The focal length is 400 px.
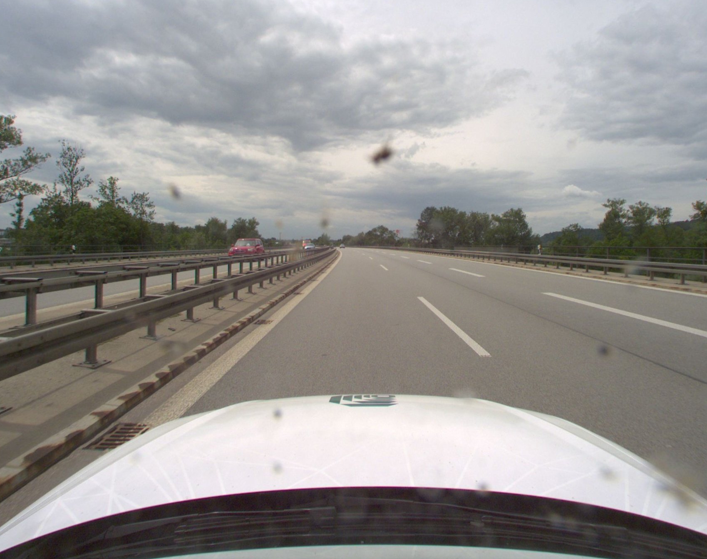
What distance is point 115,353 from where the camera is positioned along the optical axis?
5152mm

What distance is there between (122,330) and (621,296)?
11002mm

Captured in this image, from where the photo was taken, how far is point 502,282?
14.6 m

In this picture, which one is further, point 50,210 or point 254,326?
point 50,210

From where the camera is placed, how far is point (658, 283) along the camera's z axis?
41.4 ft

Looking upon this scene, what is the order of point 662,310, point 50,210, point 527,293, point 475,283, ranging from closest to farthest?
point 662,310, point 527,293, point 475,283, point 50,210

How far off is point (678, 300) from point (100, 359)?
37.8ft

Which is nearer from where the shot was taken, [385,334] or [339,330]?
[385,334]

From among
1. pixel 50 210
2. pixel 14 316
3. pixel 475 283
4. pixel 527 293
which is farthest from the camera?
pixel 50 210

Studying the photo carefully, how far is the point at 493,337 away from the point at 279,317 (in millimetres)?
4303

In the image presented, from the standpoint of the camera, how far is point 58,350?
3645 millimetres

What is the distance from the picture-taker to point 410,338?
252 inches

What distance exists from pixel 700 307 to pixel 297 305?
29.0 ft

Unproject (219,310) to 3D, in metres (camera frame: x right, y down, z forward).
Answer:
(-2.70, 0.61, 8.26)

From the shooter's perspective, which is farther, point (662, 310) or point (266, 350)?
point (662, 310)

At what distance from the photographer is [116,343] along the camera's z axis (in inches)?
214

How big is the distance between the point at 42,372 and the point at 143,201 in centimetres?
7387

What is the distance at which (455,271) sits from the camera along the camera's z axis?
67.2ft

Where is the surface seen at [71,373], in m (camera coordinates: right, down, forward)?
(-2.97, 0.95, 4.39)

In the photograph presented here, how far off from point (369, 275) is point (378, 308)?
10.1 meters

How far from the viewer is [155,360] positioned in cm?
498

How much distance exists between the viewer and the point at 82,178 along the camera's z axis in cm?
6692

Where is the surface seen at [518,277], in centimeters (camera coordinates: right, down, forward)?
(669, -13, 1637)
